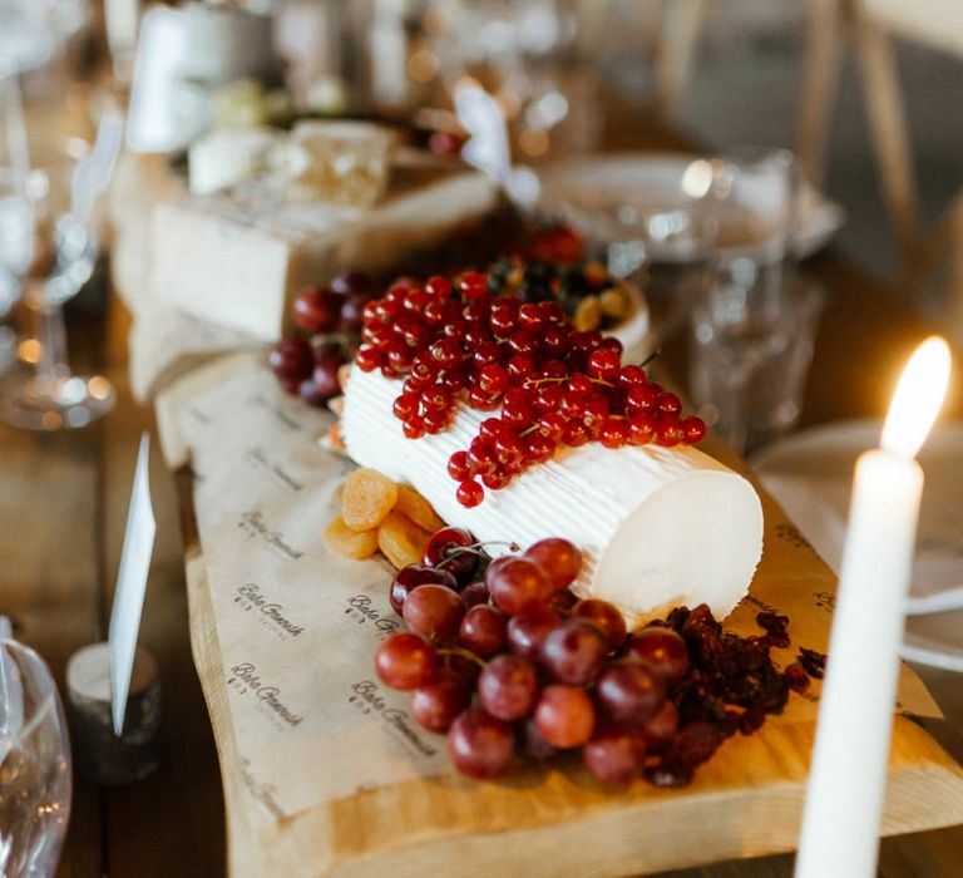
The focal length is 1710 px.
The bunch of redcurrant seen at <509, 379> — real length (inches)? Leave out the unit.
6.4

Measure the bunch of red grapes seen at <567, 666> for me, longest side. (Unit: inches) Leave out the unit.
6.2

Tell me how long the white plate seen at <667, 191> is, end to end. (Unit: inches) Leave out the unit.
10.3

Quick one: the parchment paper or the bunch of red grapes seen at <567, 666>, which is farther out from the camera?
parchment paper

